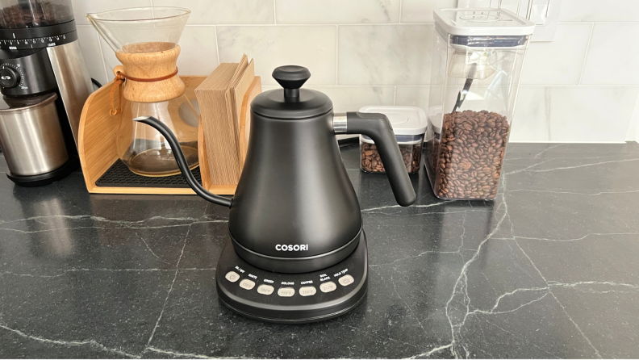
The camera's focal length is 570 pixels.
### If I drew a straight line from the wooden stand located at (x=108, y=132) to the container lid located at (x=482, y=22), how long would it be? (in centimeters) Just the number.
54

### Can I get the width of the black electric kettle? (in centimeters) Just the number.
19

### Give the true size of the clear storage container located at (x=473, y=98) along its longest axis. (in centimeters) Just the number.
24

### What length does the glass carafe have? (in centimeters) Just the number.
22

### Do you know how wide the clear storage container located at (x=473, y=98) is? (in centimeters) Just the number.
10

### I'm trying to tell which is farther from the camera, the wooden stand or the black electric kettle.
wooden stand

